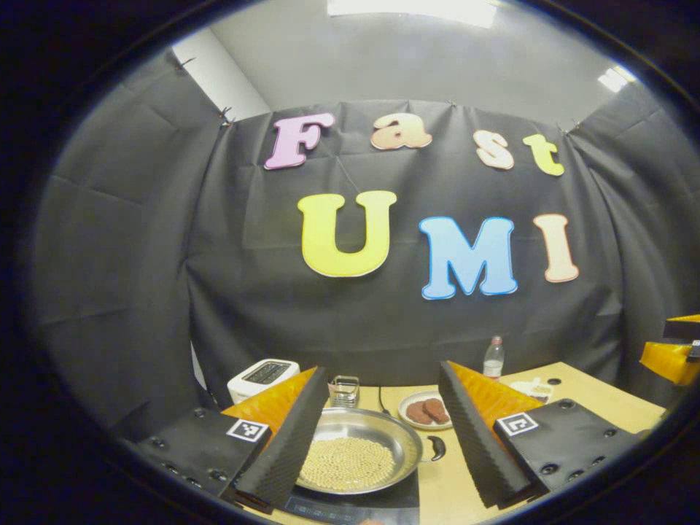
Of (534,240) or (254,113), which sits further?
(254,113)

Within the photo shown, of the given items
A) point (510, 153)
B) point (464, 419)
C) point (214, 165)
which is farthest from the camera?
point (214, 165)

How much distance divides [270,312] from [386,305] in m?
0.42

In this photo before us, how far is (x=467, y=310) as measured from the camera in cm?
72.4

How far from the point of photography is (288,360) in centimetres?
76.9

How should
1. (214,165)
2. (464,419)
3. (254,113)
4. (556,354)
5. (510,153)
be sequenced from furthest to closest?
1. (254,113)
2. (214,165)
3. (510,153)
4. (556,354)
5. (464,419)

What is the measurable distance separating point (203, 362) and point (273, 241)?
686 mm

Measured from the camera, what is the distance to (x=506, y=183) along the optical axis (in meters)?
0.77

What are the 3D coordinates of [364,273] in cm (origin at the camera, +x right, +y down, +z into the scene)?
(5.0, 4.1, 78.3)

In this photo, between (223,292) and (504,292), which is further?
(223,292)

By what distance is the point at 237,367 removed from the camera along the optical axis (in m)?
0.78

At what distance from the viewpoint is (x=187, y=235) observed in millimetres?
828

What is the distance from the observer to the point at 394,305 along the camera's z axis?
764mm

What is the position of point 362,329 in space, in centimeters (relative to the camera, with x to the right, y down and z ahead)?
(3.8, 25.8, 76.2)

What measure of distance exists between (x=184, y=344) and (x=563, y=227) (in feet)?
5.50

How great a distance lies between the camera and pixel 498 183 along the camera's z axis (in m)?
0.77

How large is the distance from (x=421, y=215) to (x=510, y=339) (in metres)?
0.63

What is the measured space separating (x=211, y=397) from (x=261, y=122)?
5.131 feet

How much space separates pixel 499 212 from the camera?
75.3 cm

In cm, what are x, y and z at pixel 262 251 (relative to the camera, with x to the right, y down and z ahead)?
(-32.9, -4.9, 83.3)

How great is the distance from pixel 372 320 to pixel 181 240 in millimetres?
856

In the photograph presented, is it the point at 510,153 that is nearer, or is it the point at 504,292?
the point at 504,292

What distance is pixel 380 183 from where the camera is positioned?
0.84 m
